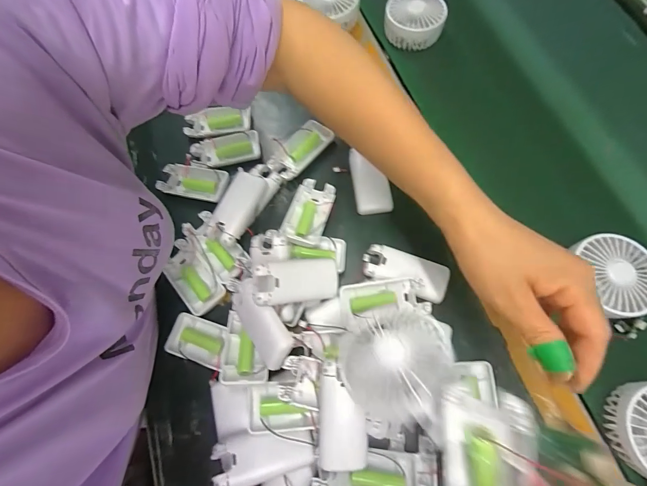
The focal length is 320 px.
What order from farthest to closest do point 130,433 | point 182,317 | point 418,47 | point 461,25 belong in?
point 461,25 → point 418,47 → point 182,317 → point 130,433

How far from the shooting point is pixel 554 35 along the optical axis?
20.76 inches

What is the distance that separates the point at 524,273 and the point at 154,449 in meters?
0.39

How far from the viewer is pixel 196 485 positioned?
0.33 metres

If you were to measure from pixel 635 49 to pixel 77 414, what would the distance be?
79.2cm

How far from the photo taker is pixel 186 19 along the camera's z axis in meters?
0.20

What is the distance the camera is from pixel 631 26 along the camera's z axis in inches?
18.73

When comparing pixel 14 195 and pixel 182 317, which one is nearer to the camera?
pixel 14 195

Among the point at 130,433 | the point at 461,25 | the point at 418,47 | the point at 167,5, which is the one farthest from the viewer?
the point at 461,25

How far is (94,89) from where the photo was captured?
0.650 ft

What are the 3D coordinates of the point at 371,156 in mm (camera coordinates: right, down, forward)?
(41, -75, 279)

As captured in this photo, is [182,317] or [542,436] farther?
[182,317]

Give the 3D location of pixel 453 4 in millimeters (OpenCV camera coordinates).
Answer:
(222, -406, 548)

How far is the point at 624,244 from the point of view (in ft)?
1.15

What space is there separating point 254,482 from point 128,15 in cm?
37.0

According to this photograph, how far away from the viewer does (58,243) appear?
0.656ft

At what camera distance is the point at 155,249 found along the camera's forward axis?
0.29m

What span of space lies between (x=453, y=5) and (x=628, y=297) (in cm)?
51.9

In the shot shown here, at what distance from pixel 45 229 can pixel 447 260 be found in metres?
0.36

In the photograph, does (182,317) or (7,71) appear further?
(182,317)

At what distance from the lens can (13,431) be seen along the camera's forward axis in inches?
7.24

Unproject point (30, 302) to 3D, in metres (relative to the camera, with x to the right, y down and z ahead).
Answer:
(-0.173, 0.035, 0.190)

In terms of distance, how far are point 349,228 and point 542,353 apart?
242 millimetres
